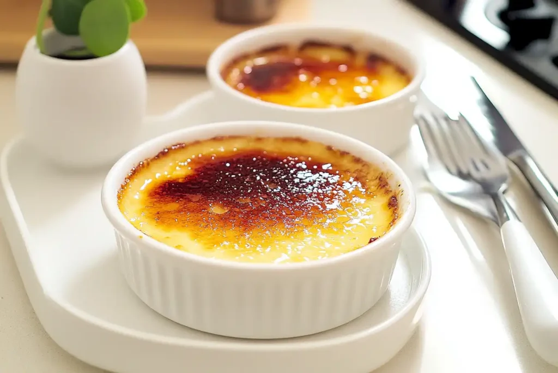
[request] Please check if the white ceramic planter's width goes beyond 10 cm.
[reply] no
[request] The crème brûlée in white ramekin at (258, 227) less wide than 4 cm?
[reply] no
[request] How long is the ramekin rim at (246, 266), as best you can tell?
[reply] 10.7 cm
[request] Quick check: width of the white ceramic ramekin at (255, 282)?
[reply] 9.1 cm
